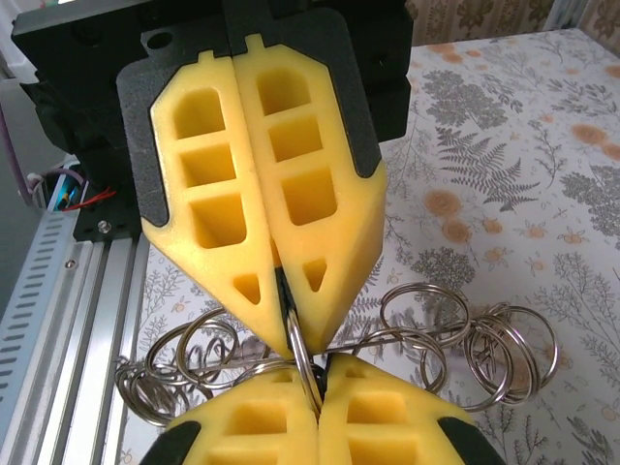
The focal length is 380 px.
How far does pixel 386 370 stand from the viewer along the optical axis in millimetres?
309

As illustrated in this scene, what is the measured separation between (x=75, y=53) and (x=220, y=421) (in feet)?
0.32

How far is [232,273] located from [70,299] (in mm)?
368

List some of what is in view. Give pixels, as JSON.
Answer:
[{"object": "silver keyring", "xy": [303, 356]}]

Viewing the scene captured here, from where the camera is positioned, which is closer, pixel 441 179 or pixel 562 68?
pixel 441 179

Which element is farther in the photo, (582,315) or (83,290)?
(83,290)

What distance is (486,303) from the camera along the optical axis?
34.1cm

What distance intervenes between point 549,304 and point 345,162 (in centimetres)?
34.2

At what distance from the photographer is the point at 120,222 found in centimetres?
41.1

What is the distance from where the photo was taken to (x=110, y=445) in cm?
28.4

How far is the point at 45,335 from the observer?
34.1cm

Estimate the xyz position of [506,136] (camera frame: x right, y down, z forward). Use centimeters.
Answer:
(25.0, -12.4, 48.6)

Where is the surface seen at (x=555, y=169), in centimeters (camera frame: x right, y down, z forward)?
(28.8, -7.5, 44.5)

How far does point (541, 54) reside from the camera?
24.04 inches

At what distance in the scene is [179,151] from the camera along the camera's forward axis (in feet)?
0.26

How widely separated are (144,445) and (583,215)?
46.7 cm

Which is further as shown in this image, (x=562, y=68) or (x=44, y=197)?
(x=562, y=68)

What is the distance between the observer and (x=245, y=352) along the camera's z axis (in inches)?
12.64
